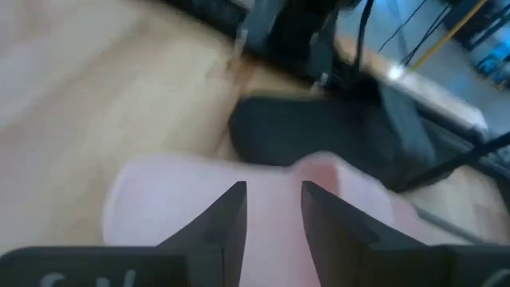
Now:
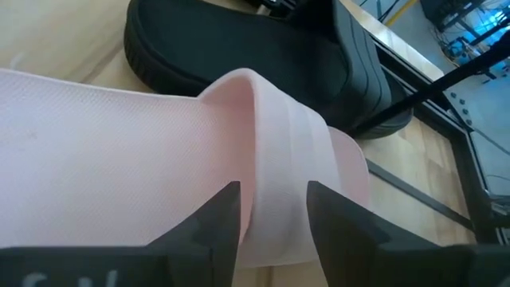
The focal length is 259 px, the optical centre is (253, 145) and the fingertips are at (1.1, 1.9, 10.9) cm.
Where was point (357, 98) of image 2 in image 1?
[408, 162]
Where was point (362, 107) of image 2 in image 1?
[412, 167]
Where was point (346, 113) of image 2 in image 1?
[398, 172]
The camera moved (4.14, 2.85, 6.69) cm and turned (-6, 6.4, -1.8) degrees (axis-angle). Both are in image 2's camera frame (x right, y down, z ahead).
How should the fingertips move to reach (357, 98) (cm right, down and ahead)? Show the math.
In image 1: (408, 162)
Lens distortion: small
Without the rotation = (408, 162) rotated by (6, -6.4, 1.8) degrees = (371, 139)
Parallax in y = 139 - 98 = 41 px
Pixels from centre = 139 - 145 = -6 px
Depth = (focal length · move down - pixels from centre · move ahead) / parallax = (259 · 2.85 - (-6) · 6.69) / 41 = (738.15 - (-40.14)) / 41 = 778.29 / 41 = 19.0 cm
Right of the camera = (x - centre x) · depth / focal length = (357 - 253) · 19.0 / 259 = 7.6 cm
Down from the camera = (y - centre y) · depth / focal length = (98 - 145) · 19.0 / 259 = -3.4 cm
From the fingertips = (right, down, depth) - fingertips = (7.6, -3.4, 19.0) - (1.1, 1.9, 10.9) = (6.5, -5.3, 8.1) cm
Between the fingers? no
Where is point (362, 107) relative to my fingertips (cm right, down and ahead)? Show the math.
In image 1: (412, 167)
Lens distortion: small
Without the rotation = (412, 167) rotated by (6, -6.4, 1.8) degrees = (374, 144)
Parallax in y = 144 - 107 = 37 px
Pixels from centre = 144 - 145 = -1 px
Depth = (focal length · move down - pixels from centre · move ahead) / parallax = (259 · 2.85 - (-1) · 6.69) / 37 = (738.15 - (-6.69)) / 37 = 744.84 / 37 = 20.1 cm
Right of the camera = (x - centre x) · depth / focal length = (362 - 253) · 20.1 / 259 = 8.5 cm
Down from the camera = (y - centre y) · depth / focal length = (107 - 145) · 20.1 / 259 = -2.9 cm
From the fingertips = (right, down, depth) - fingertips = (8.5, -2.9, 20.1) - (1.1, 1.9, 10.9) = (7.4, -4.8, 9.2) cm
Between the fingers? no
